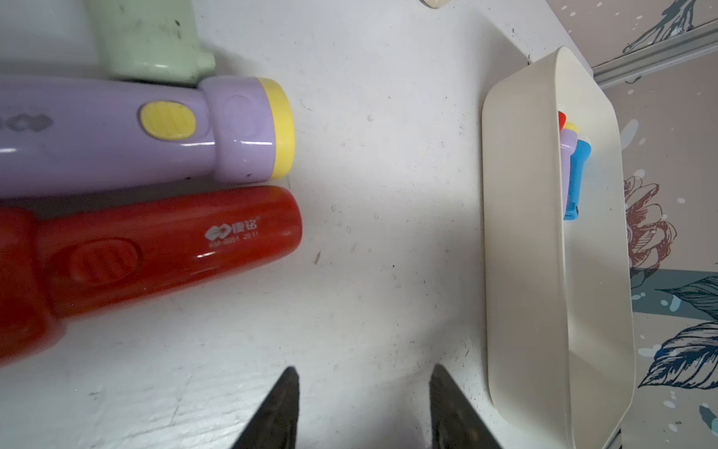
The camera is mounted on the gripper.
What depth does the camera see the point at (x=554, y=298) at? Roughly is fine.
24 centimeters
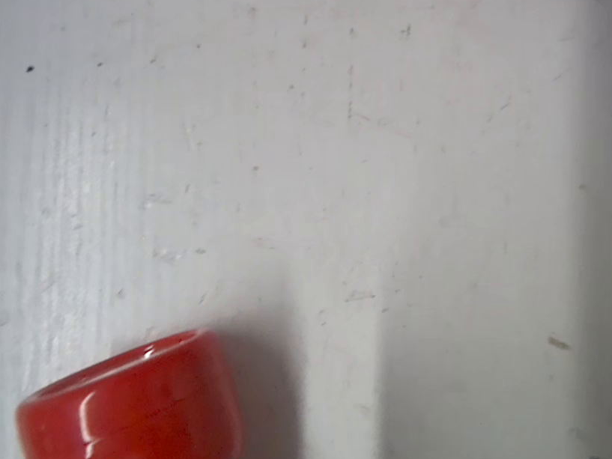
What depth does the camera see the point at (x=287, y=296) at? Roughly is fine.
16 centimeters
